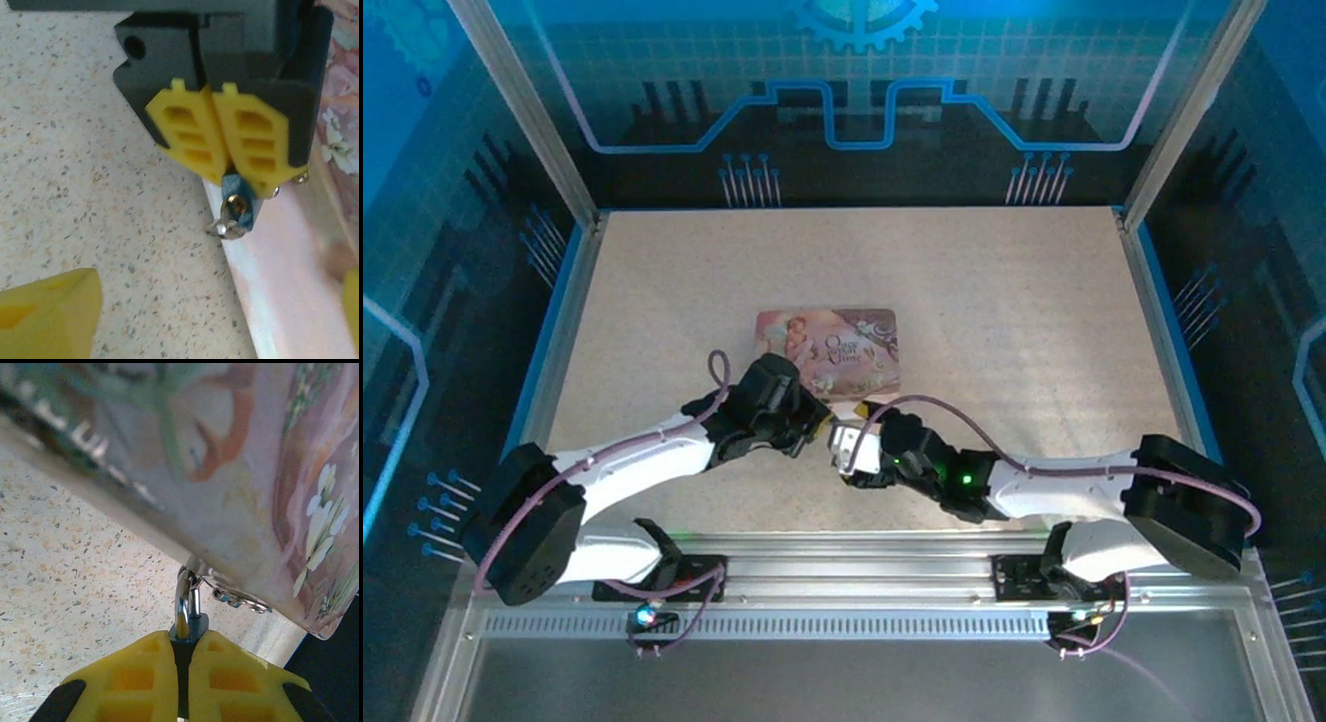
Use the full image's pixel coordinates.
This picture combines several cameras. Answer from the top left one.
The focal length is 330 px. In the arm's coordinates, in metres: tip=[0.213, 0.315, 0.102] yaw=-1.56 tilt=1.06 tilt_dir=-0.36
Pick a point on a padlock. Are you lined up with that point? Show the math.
Padlock: pixel (235, 201)
Going straight down, the gripper lands at: (121, 306)
Offset right in the picture: about 0.008 m
Offset up in the picture: about 0.029 m
Picture right, in the arm's axes = (cos(yaw), sin(yaw)) = (cos(-1.56), sin(-1.56)) = (0.011, -1.000)
Picture up, in the arm's axes = (-sin(yaw), cos(yaw)) = (1.000, 0.011)
Move = offset right * picture right + offset up * picture up = 0.008 * (0.011, -1.000) + 0.029 * (1.000, 0.011) = (0.029, -0.008) m
Target = tip + move = (0.213, 0.315) + (0.029, -0.008) = (0.242, 0.307) m
Length of the move = sqrt(0.029^2 + (-0.008)^2) = 0.030 m
Lined up (within 0.02 m)? 0.030 >= 0.02, so no
